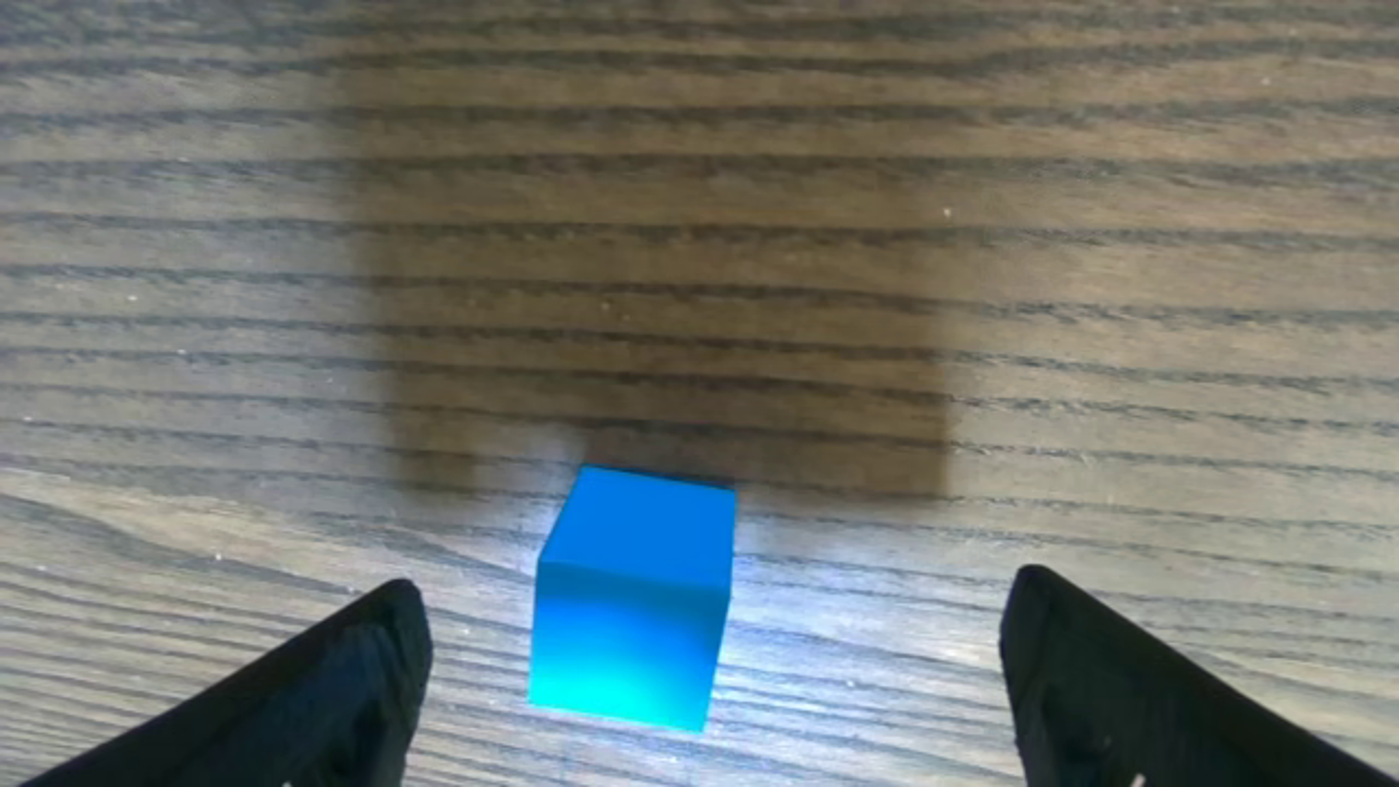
I'm curious how wide the blue cube at column 635, row 578 is. In millimetres, please. Answer: Roughly 26 mm.
how far away is the blue cube at column 635, row 578 from the camera in this shot
In millimetres, please. Answer: Roughly 96 mm.
